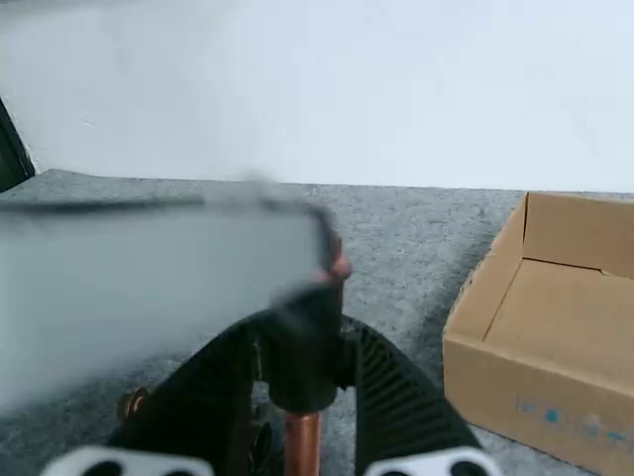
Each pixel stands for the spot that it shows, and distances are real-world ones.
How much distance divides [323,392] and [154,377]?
0.601 feet

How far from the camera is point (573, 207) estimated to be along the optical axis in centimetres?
27.5

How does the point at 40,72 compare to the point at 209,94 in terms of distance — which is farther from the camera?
the point at 40,72

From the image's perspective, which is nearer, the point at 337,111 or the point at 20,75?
the point at 337,111

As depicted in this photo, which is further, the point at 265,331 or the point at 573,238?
the point at 573,238

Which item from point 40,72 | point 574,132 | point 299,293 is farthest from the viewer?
point 40,72

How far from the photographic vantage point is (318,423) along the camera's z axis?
121 mm

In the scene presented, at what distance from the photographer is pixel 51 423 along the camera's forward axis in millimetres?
243

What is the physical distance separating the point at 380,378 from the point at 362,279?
224 mm

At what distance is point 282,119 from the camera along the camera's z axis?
46.8 centimetres

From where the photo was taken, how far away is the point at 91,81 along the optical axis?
53.6 centimetres

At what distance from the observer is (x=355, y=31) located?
39.8 cm

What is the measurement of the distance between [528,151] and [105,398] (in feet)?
1.225

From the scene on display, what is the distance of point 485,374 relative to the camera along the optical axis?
7.28 inches

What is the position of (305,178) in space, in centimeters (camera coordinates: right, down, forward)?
(-2.6, -6.7, 49.2)

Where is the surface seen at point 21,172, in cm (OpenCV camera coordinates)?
(-45.7, -9.9, 66.5)

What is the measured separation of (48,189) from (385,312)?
1.702 ft

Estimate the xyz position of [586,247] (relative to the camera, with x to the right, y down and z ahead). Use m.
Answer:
(0.162, 0.006, 0.282)

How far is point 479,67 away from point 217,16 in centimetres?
25.3

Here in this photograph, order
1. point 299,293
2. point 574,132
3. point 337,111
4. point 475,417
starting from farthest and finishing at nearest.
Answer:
1. point 337,111
2. point 574,132
3. point 475,417
4. point 299,293

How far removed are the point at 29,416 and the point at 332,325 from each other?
230 millimetres

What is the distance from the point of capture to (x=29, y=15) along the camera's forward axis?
521mm

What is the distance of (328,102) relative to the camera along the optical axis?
1.443 feet
